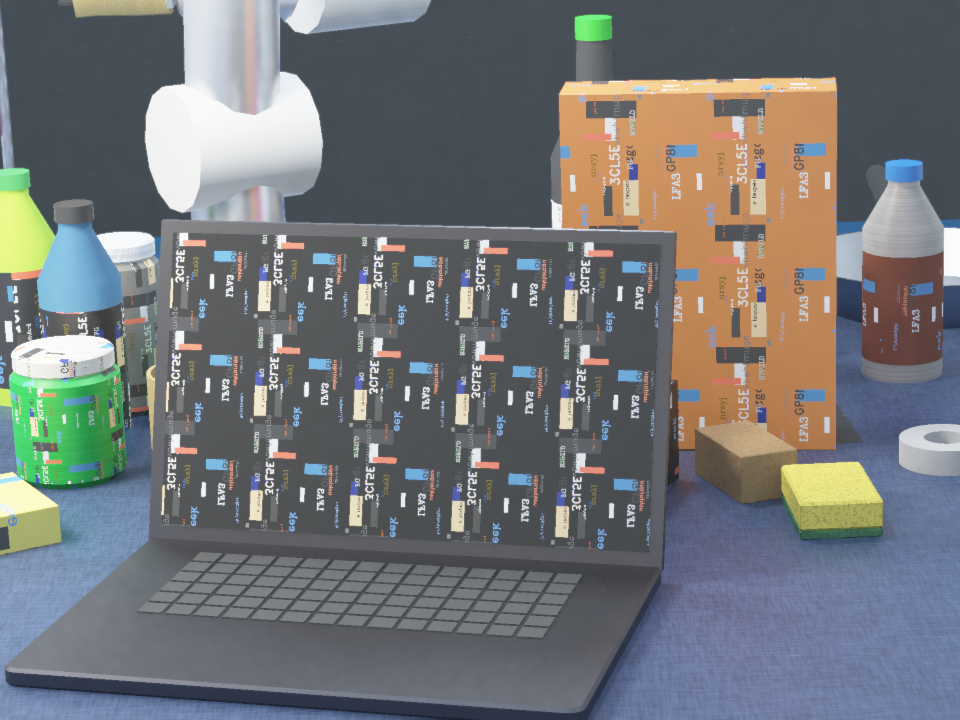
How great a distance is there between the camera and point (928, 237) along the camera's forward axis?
6.674 ft

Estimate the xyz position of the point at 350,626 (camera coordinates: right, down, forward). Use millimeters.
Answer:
(-80, 164, 1543)

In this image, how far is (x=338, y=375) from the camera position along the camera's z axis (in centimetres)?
168.5

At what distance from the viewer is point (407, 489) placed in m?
1.671

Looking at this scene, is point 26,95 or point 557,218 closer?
point 557,218

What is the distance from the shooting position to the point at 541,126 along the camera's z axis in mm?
5476

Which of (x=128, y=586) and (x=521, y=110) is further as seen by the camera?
(x=521, y=110)

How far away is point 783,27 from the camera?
5389 mm

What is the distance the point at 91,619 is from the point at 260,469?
18.2 cm

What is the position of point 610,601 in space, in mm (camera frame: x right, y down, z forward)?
(82, 152, 1570)

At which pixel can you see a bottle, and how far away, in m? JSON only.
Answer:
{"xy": [902, 281], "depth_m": 2.040}

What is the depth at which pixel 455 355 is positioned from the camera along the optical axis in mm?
1664

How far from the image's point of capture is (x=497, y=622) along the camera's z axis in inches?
60.59

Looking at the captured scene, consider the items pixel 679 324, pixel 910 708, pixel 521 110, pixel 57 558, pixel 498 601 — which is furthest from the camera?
pixel 521 110

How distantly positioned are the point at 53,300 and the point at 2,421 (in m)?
0.176

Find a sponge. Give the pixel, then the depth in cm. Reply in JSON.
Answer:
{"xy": [831, 501], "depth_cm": 169.7}

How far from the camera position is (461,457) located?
5.451 feet

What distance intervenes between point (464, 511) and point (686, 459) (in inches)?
11.03

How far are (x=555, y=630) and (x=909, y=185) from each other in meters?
0.672
